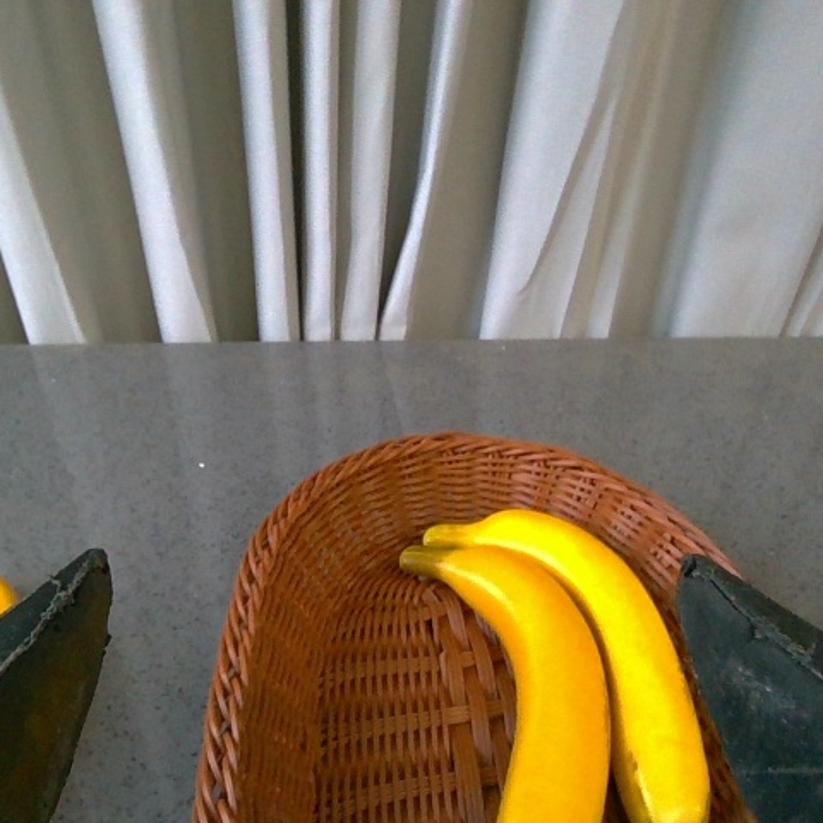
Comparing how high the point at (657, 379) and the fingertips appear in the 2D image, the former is higher.
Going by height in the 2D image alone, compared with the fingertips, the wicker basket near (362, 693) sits lower.
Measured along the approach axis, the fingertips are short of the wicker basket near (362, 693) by 5.7 in.
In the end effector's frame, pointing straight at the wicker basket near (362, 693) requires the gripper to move down.
